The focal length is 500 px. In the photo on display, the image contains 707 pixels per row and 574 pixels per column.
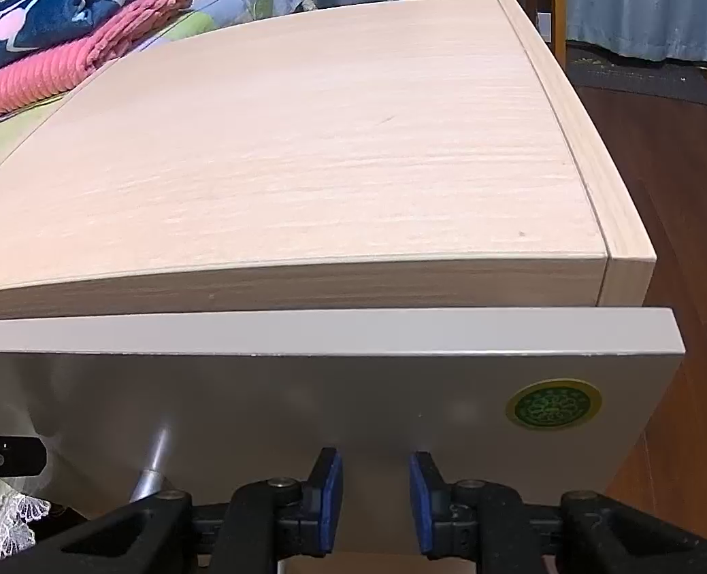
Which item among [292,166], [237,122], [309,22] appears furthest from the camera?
[309,22]

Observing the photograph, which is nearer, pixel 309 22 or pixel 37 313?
pixel 37 313

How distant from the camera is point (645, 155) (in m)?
1.046

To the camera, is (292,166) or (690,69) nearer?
(292,166)

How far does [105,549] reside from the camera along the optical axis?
0.068 metres

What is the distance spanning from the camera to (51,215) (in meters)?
0.211

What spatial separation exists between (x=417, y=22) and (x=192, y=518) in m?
0.338

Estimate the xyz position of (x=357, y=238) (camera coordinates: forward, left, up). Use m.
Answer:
(0.153, -0.001, 0.015)

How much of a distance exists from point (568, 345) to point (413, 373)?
0.034m

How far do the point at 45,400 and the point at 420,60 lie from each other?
0.799 ft

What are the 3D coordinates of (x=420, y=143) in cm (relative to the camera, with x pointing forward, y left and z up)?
(19.0, -2.6, 5.7)

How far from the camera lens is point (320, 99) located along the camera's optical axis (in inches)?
9.34

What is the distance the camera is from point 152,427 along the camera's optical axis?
0.139 meters

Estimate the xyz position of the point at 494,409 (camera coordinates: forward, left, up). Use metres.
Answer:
(0.114, -0.033, -0.029)

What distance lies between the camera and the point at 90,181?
226 mm

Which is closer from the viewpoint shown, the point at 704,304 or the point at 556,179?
the point at 556,179

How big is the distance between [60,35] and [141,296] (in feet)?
2.379

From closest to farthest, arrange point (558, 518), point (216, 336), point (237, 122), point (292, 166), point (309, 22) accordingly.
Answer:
point (558, 518) < point (216, 336) < point (292, 166) < point (237, 122) < point (309, 22)

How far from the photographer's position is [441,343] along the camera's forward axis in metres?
0.104

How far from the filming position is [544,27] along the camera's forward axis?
4.430ft

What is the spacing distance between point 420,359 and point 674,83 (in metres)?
1.785

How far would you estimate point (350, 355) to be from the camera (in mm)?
106

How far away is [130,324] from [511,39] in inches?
10.72
